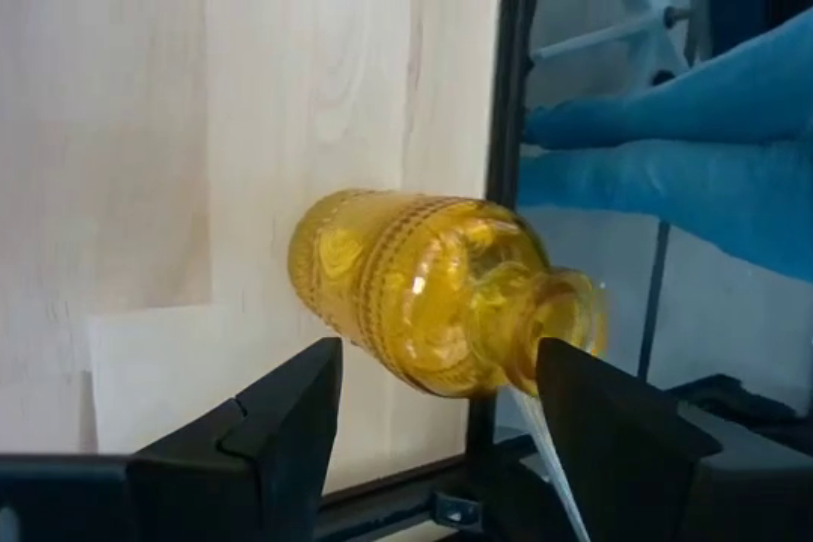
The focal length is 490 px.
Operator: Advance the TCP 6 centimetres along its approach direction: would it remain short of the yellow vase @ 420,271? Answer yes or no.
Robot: no
